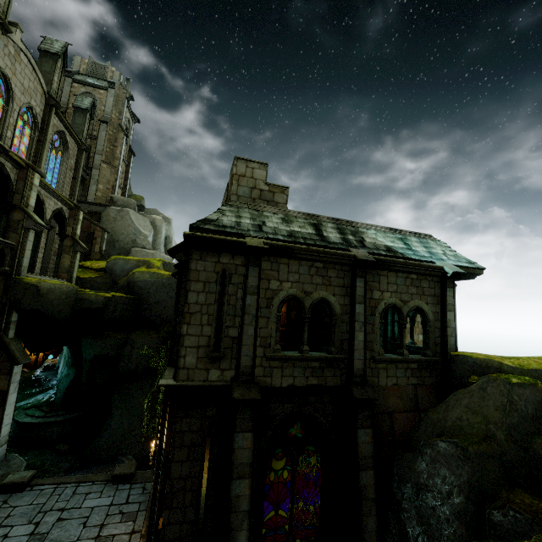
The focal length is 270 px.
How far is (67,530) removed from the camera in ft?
29.9

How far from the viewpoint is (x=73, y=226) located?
19312mm

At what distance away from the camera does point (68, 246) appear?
1912 centimetres

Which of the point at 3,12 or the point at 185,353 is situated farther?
the point at 3,12

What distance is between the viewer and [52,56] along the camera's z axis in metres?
20.2

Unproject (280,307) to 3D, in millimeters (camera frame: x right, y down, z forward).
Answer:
(306, 1158, 8516)

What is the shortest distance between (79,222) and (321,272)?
1925 cm

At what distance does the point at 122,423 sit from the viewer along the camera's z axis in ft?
53.6

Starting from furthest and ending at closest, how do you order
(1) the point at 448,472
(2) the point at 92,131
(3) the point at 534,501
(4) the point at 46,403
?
(2) the point at 92,131, (4) the point at 46,403, (1) the point at 448,472, (3) the point at 534,501

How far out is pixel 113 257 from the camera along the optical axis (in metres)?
22.0

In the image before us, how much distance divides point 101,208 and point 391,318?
29.0 m

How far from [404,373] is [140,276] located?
18.3 metres

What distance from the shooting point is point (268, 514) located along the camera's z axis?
10133 millimetres

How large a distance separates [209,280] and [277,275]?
2.11m

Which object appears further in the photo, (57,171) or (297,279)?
(57,171)

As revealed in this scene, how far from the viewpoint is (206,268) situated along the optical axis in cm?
816

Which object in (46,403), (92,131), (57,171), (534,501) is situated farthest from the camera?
(92,131)

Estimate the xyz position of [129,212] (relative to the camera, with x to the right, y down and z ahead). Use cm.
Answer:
(-1469, -609, 2806)

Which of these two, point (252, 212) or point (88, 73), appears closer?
point (252, 212)

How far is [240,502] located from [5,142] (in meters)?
22.7

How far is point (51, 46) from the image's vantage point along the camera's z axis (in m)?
20.4

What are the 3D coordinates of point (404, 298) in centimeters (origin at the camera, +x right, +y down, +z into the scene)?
(486, 100, 987)

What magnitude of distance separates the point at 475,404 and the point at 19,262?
19344 mm
